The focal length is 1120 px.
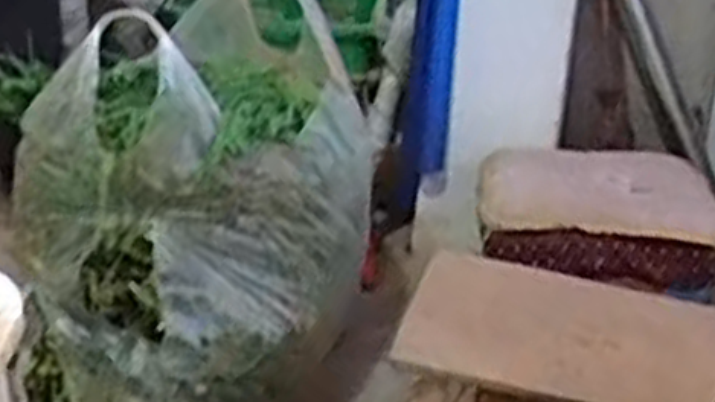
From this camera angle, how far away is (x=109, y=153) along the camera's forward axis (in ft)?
4.618

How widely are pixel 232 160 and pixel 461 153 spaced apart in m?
0.823

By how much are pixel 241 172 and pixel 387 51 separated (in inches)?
30.38

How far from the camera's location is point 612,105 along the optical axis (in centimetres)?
216.1

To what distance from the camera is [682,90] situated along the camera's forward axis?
2.182 metres

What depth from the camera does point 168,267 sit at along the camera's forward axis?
1404 millimetres

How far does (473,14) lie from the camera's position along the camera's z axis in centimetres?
198.0

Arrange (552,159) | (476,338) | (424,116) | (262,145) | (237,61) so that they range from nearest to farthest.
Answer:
(476,338)
(262,145)
(237,61)
(552,159)
(424,116)

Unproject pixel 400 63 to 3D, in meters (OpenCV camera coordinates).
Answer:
(0.082, -0.262, 2.125)

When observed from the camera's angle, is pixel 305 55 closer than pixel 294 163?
No

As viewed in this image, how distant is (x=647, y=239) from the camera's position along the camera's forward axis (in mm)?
1734

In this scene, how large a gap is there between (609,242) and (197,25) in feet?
2.356

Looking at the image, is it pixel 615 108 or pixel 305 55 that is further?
pixel 615 108

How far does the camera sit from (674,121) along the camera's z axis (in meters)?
2.206

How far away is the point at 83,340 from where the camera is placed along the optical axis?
1460mm

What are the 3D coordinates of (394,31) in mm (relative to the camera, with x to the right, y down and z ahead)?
(71, -328, 2155)

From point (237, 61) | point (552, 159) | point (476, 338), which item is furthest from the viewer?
point (552, 159)

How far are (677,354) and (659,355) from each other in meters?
0.021

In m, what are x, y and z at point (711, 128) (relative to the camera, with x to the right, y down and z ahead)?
(0.719, -0.148, 2.223)

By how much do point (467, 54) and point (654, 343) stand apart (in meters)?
0.863

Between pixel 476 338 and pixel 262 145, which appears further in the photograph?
pixel 262 145

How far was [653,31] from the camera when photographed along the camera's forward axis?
2.127 metres

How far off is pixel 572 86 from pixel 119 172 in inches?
39.89
